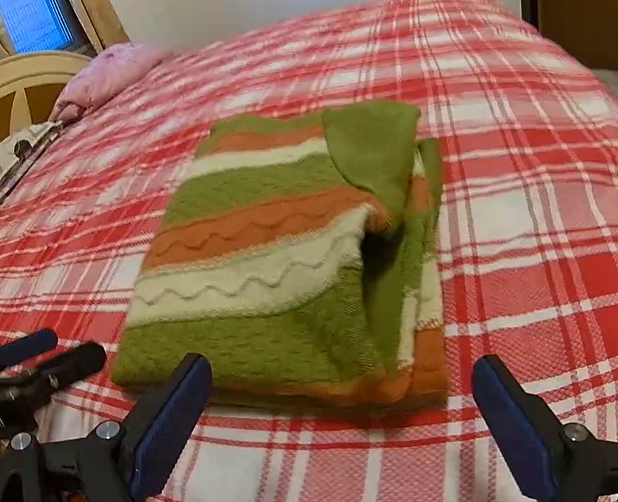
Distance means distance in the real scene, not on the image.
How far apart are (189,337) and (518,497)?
19.4 centimetres

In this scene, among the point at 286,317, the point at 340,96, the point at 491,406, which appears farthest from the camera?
the point at 340,96

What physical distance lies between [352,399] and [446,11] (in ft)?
2.903

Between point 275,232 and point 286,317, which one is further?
point 275,232

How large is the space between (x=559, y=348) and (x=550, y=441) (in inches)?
4.54

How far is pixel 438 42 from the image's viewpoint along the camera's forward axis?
0.510 m

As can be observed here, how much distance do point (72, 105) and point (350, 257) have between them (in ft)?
5.038

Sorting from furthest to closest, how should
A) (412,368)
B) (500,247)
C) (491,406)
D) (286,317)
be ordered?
1. (500,247)
2. (286,317)
3. (412,368)
4. (491,406)

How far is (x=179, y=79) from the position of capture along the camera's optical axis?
880 mm

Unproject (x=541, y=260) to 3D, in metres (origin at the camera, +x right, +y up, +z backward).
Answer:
(0.146, -0.005, -0.185)

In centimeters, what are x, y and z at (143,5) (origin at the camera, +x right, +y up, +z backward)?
(-120.9, 171.6, -179.2)

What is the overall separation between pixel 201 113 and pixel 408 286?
51.4 centimetres

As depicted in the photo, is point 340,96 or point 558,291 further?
point 340,96

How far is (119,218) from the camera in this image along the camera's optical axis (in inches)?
15.58

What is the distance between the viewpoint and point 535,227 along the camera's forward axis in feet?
0.665

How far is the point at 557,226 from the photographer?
196mm

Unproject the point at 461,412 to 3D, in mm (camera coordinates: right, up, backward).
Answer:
(74, -80, -147)

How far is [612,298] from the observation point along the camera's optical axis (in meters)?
0.148

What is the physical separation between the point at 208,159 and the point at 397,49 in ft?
1.399

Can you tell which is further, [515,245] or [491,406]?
[515,245]

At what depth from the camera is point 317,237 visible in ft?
0.606

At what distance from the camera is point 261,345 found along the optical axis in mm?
175

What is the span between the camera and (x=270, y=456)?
6.42 inches
